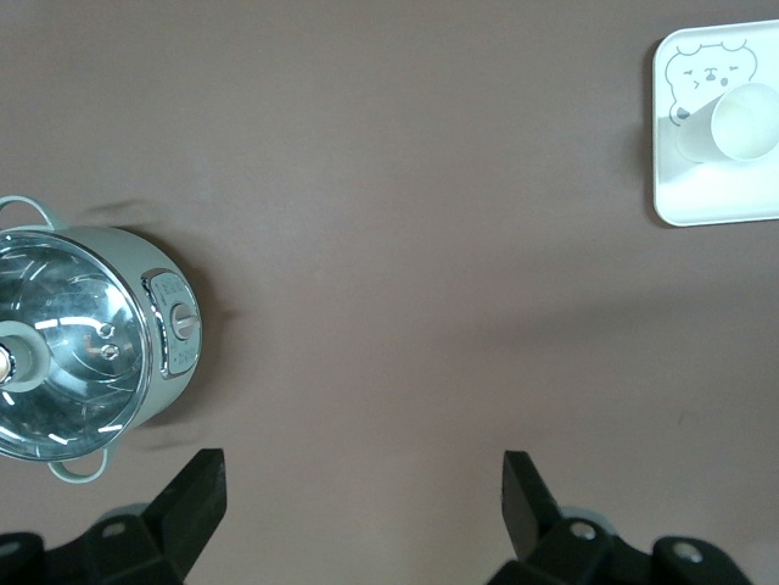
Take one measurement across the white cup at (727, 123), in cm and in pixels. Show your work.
Physical span ~ 7.2 cm
Edge pixels: (727, 90), (727, 160)
Apparent span = 160 - 90 = 70 px
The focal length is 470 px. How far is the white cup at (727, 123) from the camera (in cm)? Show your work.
Distance = focal length * physical span / apparent span = 470 * 7.2 / 70 = 48.3 cm
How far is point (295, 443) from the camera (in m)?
0.62
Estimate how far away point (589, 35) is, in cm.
54.4
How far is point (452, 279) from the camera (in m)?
0.59
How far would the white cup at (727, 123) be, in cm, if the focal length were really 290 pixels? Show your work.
Distance = focal length * physical span / apparent span = 290 * 7.2 / 70 = 29.8 cm
